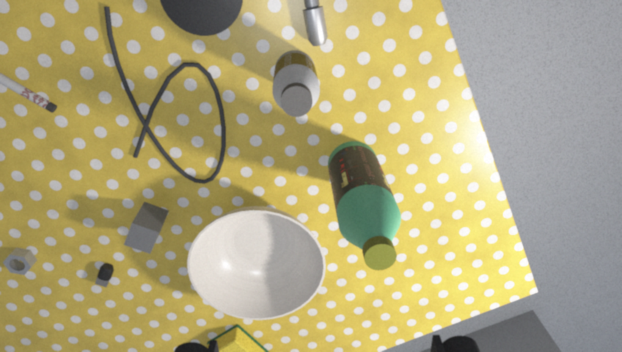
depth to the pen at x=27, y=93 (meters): 0.51
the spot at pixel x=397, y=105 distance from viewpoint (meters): 0.55
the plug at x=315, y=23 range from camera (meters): 0.48
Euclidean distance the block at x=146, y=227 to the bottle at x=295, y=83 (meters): 0.28
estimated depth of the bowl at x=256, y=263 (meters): 0.64
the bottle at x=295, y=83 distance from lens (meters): 0.42
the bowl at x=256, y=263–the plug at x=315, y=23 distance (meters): 0.35
